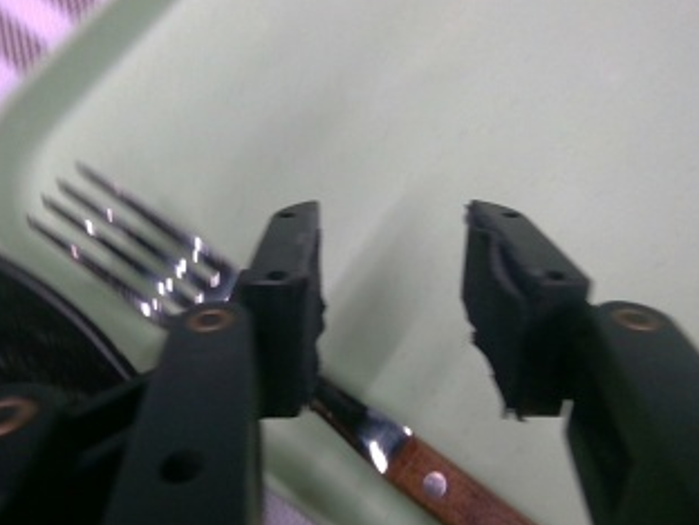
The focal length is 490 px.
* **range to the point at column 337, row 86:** 14.8cm
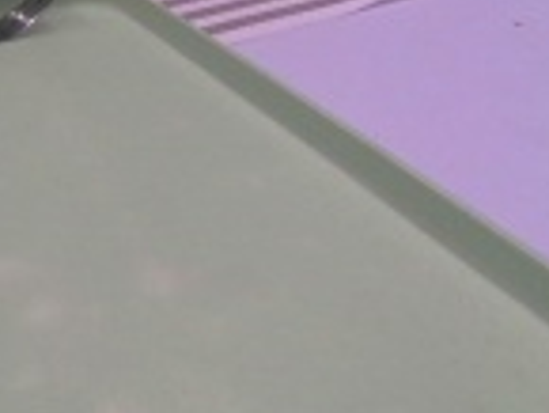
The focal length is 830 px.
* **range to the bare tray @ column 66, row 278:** 23.6cm
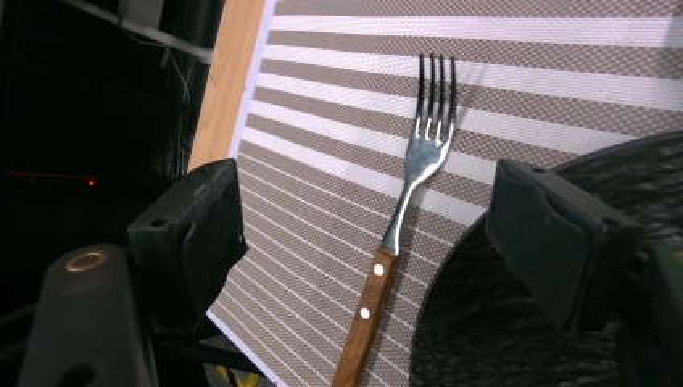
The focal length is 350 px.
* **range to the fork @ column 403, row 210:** 19.5cm
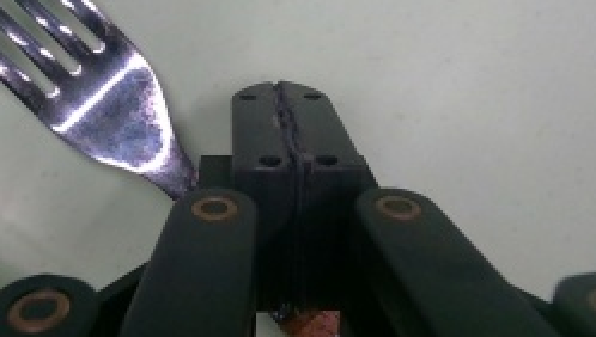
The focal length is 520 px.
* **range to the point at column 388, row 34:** 11.4cm
